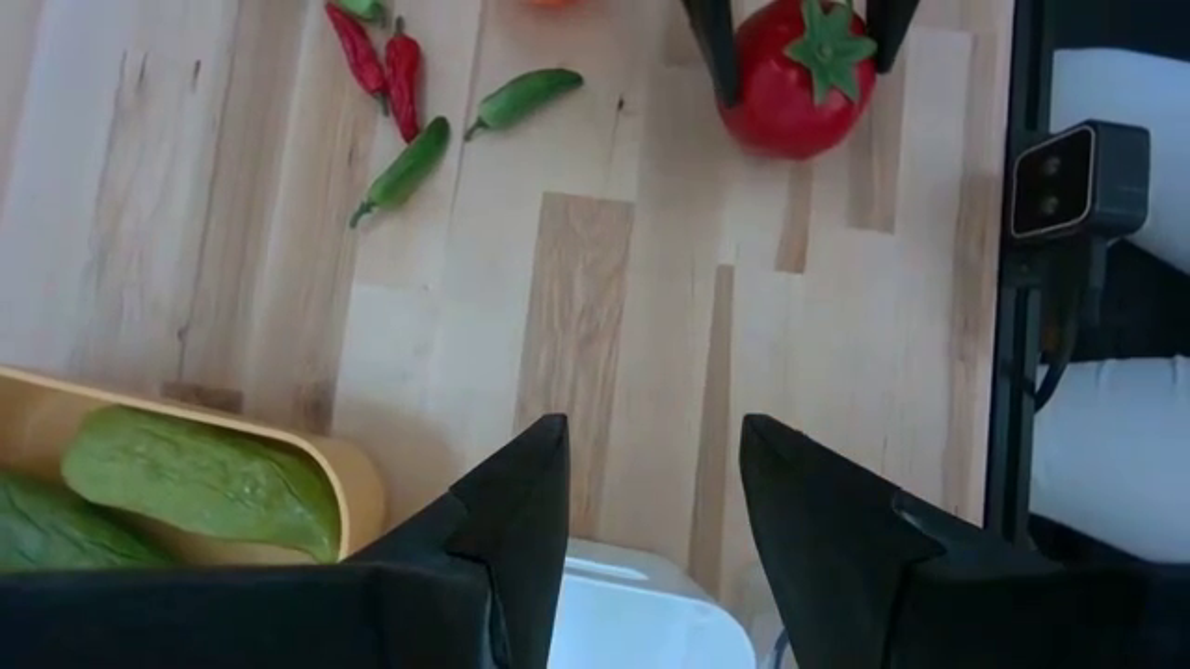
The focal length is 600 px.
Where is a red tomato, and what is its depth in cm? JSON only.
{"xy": [787, 127], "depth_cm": 25.6}
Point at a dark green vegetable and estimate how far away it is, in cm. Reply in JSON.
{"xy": [540, 86], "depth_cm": 29.4}
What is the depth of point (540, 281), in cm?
29.8
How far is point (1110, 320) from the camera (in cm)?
57.7
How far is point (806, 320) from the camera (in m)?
0.299
